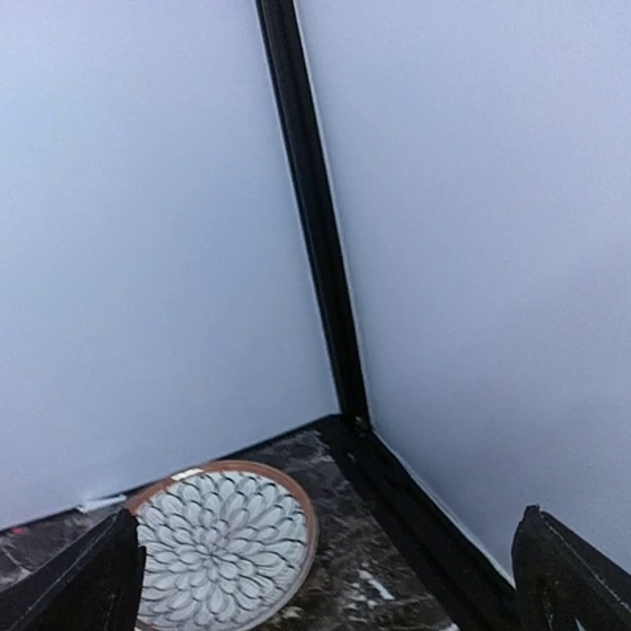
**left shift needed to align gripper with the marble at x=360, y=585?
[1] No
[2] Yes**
1

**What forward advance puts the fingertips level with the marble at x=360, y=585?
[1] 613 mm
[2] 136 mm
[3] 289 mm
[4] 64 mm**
2

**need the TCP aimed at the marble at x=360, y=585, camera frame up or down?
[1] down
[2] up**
1

